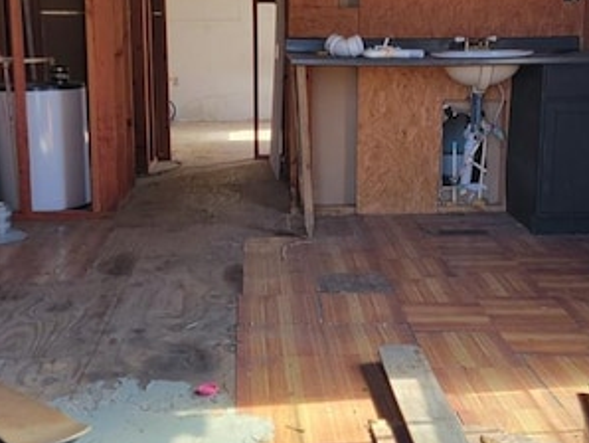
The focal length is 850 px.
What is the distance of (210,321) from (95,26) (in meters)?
2.35

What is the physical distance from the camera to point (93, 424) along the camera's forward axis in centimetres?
258

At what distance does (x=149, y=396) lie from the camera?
2.77m

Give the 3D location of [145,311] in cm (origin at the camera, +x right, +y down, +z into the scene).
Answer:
(-62, 37, 356)

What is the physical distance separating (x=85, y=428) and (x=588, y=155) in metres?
3.18

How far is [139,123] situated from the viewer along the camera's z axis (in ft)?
21.9

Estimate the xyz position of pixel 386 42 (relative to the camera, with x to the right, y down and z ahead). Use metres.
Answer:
(0.53, -1.03, 4.79)

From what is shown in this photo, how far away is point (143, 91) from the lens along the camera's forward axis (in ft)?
22.0

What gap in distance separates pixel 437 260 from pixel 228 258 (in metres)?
1.06

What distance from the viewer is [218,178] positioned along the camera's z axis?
637 centimetres

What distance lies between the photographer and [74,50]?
673cm

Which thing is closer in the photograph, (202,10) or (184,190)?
(184,190)

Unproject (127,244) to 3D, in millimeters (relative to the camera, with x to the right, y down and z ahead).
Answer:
(-905, 121, 4603)

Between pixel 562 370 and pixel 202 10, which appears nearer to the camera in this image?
pixel 562 370

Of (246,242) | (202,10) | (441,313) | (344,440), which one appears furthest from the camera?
(202,10)

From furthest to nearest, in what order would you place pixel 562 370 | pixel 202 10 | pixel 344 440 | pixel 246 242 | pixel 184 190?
pixel 202 10 → pixel 184 190 → pixel 246 242 → pixel 562 370 → pixel 344 440

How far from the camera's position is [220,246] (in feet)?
14.8

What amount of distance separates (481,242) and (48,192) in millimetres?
2574

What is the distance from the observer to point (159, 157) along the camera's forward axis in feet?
23.4

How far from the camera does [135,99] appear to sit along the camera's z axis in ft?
21.8

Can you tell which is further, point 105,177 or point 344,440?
point 105,177

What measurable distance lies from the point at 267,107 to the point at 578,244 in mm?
6240

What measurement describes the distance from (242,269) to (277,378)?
4.06 ft
